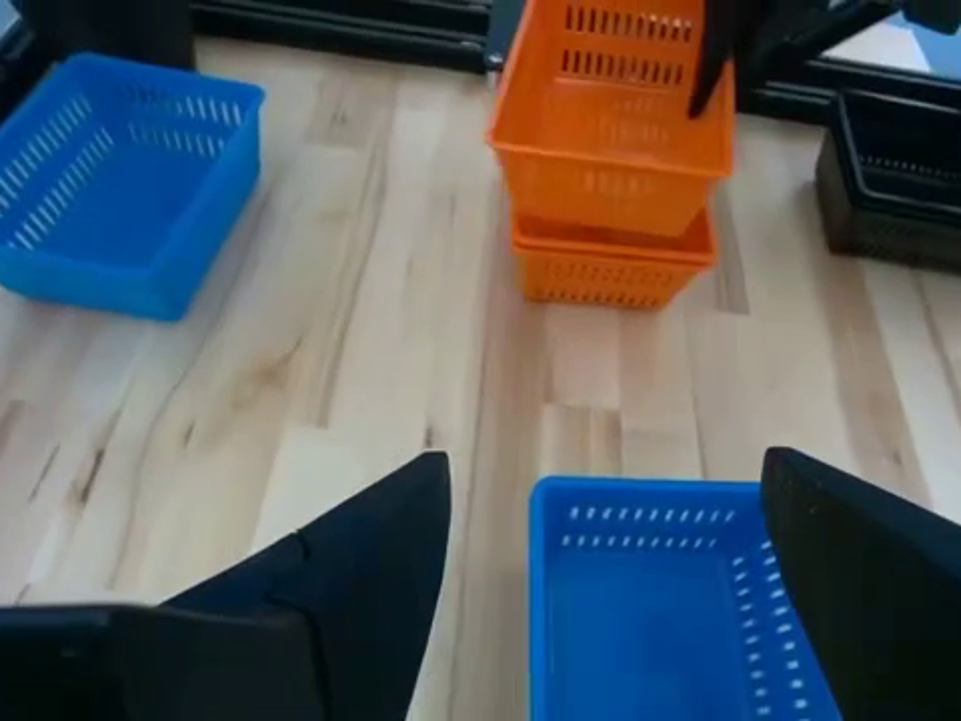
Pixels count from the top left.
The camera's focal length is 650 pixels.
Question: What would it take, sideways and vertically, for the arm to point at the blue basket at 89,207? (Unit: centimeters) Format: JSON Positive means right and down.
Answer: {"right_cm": -28.3, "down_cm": -1.5}

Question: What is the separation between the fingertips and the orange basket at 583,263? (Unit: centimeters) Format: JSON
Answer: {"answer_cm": 25.9}

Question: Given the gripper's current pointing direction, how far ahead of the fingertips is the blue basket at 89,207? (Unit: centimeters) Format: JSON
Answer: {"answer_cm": 29.3}

